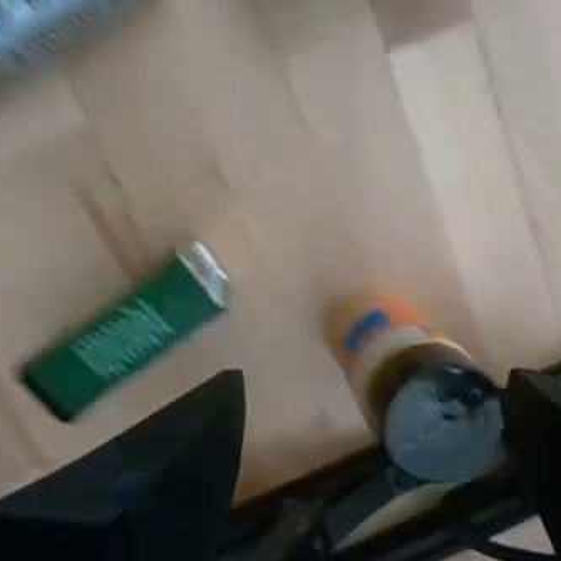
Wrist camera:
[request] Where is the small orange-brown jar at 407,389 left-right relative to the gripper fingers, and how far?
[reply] Right by 0.6in.
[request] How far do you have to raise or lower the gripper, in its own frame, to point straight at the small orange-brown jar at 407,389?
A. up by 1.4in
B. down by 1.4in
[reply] B
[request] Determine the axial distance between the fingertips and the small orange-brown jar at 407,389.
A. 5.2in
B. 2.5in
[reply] B
